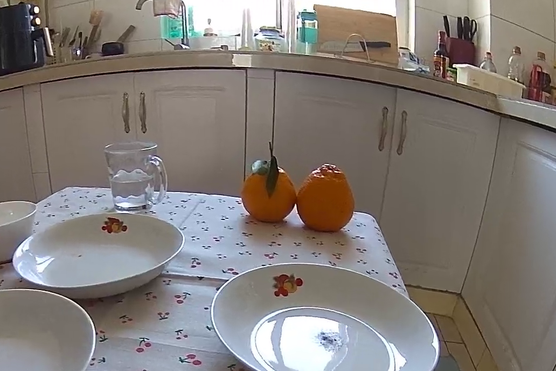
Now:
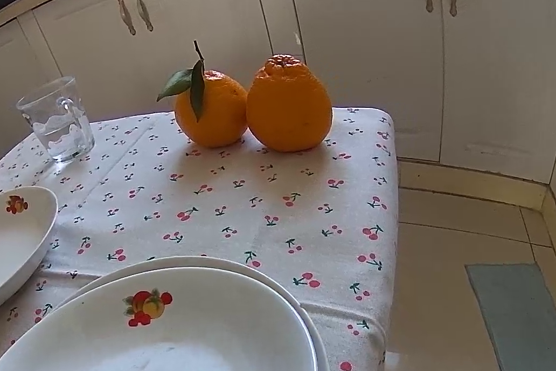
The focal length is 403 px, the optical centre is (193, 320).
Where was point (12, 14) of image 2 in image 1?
[19, 82]
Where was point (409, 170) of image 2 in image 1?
hidden
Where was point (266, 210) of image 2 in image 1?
[327, 259]
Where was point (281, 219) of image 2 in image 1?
[338, 264]
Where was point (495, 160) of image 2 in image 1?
[415, 274]
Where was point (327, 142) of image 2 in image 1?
[344, 229]
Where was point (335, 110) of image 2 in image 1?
hidden
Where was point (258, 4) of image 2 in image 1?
[243, 127]
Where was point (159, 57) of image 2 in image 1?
hidden
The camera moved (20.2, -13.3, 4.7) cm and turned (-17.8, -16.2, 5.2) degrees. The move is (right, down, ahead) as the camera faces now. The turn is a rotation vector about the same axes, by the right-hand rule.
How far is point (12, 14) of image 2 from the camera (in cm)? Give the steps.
Same point in image 1: (19, 82)
Lens distortion: too large to triangulate
Estimated depth ≈ 95.6 cm
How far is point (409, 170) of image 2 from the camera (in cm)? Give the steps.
Same point in image 1: hidden, so can't triangulate
Estimated depth ≈ 100.2 cm
